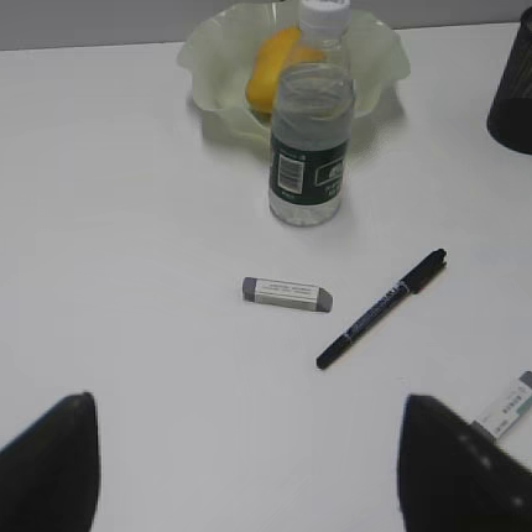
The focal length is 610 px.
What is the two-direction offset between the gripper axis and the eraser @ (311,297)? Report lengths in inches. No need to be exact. 2 in right and 4 in down
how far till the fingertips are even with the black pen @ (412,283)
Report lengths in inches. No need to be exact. 12 in
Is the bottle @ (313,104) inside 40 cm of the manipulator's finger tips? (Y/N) Y
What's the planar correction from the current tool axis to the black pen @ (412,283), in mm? 125 mm right and 89 mm down
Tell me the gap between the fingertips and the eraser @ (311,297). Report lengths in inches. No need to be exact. 13 in
